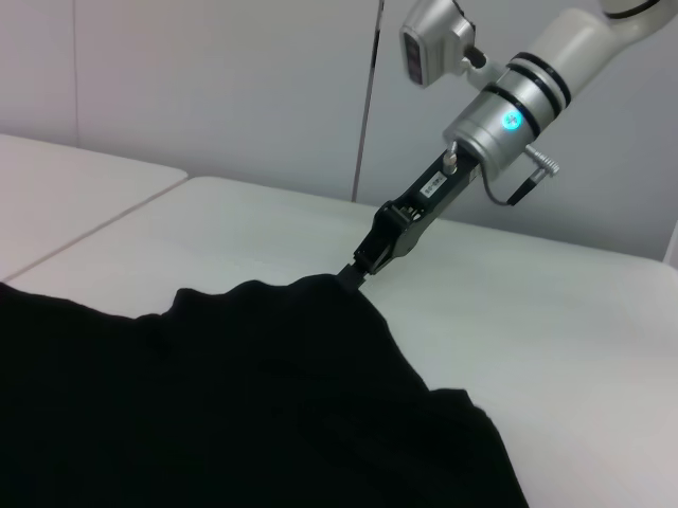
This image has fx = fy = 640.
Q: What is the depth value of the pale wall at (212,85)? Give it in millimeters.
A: 806
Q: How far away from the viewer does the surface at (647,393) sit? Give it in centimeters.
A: 46.1
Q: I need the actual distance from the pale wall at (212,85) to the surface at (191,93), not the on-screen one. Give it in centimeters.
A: 3.1
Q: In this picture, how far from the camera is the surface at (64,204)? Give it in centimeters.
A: 66.9
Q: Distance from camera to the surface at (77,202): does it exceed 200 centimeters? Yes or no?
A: no
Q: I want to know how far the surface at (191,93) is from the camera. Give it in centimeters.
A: 81.5
